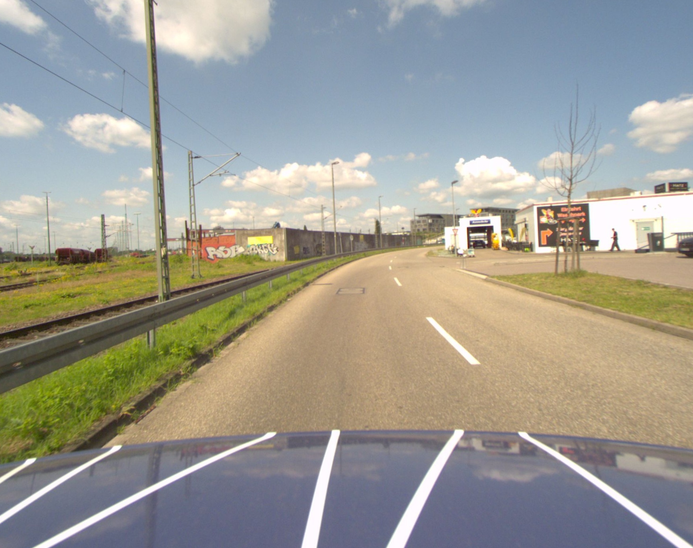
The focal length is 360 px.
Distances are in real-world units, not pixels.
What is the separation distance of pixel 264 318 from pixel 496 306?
5937 mm

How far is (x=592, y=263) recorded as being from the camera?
1970 centimetres

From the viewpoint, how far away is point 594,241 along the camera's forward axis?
31.4 meters

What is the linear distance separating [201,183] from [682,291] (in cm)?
2148

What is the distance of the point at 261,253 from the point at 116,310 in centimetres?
3214

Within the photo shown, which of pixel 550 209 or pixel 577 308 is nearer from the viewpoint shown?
pixel 577 308

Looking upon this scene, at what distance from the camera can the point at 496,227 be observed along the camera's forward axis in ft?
168

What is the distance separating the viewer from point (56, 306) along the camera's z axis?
40.0ft

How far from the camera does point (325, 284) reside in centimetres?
1574

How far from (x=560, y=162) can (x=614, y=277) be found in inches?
208

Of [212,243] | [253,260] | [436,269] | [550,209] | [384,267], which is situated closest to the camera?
[436,269]

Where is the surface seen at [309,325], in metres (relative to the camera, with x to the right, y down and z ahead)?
(-0.79, 1.07, 7.76)

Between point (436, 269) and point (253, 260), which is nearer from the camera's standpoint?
point (436, 269)

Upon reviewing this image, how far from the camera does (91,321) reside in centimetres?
1017

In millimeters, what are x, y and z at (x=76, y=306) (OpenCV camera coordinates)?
(-9153, 1061, 12194)

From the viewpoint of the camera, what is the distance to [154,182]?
829 centimetres

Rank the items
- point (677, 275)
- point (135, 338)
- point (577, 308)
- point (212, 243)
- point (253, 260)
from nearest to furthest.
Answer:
point (135, 338) → point (577, 308) → point (677, 275) → point (253, 260) → point (212, 243)

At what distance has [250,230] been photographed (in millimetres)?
43061

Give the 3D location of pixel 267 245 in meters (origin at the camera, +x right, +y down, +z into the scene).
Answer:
(-9.42, -3.38, 42.98)

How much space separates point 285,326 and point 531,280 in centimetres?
1012

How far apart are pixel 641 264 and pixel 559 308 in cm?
1277

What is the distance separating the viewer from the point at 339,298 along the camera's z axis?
39.7 ft
